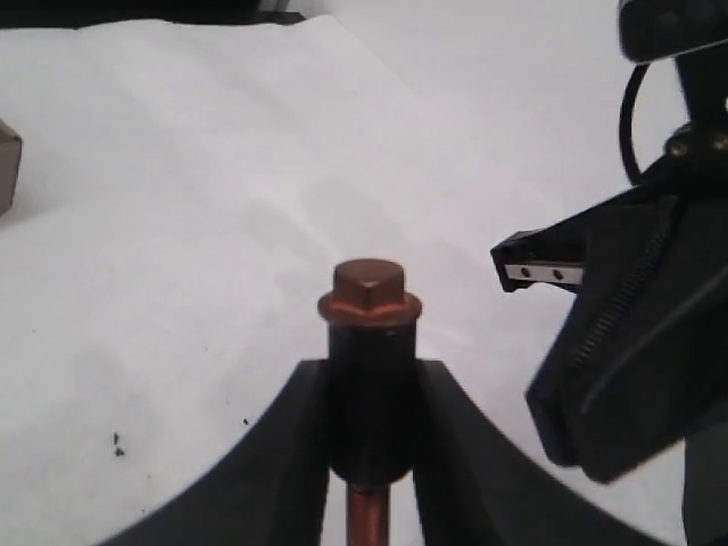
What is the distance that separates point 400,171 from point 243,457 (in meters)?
0.468

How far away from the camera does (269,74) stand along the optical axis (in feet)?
1.739

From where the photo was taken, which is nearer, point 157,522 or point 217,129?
point 157,522

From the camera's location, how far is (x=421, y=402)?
101 millimetres

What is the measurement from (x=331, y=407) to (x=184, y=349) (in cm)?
20.3

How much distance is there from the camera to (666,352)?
0.463ft

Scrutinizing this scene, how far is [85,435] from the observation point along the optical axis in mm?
239

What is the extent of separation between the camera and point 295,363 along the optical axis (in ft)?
1.041

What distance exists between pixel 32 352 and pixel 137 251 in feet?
0.266

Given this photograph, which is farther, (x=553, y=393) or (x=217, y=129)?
(x=217, y=129)

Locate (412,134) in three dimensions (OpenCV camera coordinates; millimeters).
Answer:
(51, -122, 599)

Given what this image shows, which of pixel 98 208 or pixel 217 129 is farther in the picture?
pixel 217 129

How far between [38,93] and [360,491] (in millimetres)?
356

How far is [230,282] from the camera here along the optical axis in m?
0.334

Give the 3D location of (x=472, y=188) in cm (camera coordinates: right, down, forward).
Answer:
(11.2, -6.3, 58.4)

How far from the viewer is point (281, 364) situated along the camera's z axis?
0.313 metres

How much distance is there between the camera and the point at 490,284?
474 mm
